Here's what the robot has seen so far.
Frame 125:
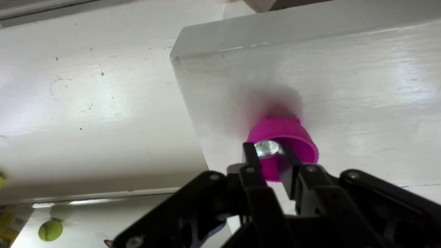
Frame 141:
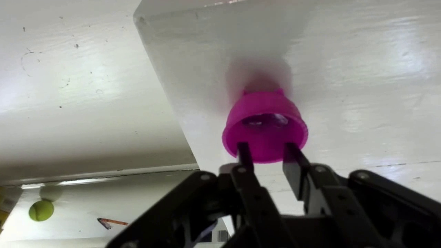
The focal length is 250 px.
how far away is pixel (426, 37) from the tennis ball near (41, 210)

96.0 centimetres.

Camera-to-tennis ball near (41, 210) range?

76.5 centimetres.

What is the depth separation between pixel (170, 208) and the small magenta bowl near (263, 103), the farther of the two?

6.7 centimetres.

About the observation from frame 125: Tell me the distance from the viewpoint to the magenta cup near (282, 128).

19.0 centimetres.

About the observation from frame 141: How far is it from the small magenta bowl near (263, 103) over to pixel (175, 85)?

6.7 centimetres.

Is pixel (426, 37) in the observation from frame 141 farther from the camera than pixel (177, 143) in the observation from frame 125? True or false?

False.

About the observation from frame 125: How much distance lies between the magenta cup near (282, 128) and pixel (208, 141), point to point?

7.8 centimetres.

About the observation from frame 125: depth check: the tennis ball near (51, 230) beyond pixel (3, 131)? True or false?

True.

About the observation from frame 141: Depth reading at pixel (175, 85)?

18.7 centimetres.

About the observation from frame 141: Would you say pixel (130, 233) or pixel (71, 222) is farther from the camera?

Pixel (71, 222).

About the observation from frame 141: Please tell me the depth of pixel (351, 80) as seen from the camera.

18.0 centimetres.

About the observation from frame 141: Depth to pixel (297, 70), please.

17.5 centimetres.

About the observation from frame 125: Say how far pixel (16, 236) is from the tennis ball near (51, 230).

13.4 centimetres.

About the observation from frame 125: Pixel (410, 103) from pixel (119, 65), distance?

40.3 centimetres.

